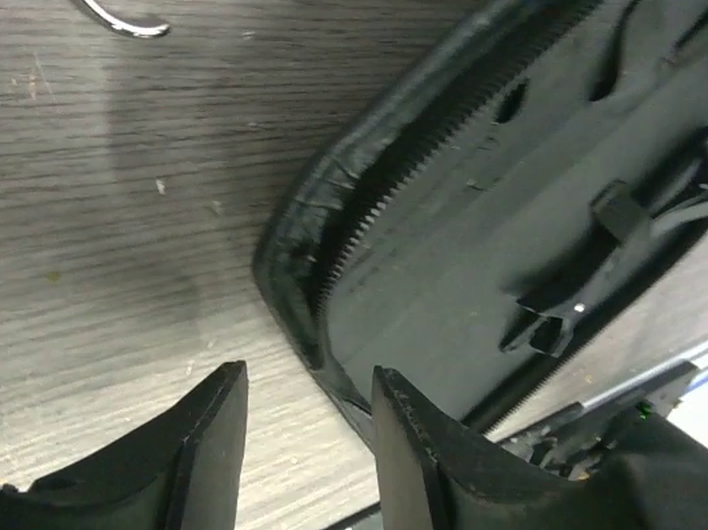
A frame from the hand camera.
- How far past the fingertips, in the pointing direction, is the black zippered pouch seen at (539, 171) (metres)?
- 0.074 m.
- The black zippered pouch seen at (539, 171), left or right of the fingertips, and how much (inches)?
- 3.0 in right.
